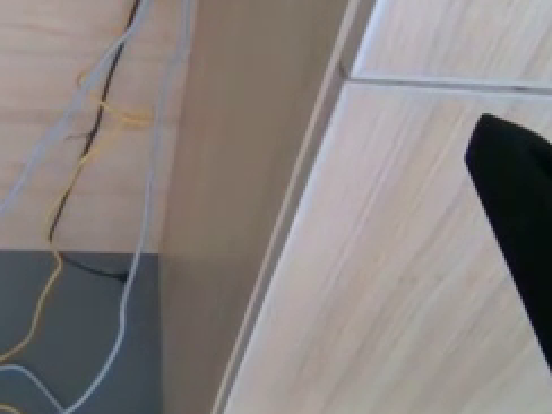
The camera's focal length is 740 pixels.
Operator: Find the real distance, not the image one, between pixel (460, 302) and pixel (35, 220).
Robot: roughly 87.1 cm
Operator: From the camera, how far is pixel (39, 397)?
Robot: roughly 112.4 cm
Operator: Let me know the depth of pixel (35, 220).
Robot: roughly 121.7 cm
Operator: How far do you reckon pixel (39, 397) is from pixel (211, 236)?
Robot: roughly 54.0 cm
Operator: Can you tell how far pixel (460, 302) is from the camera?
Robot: roughly 50.7 cm
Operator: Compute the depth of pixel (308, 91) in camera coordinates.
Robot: roughly 39.9 cm
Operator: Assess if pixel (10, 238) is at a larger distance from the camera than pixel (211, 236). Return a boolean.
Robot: true
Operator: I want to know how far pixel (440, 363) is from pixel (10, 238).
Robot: roughly 87.8 cm
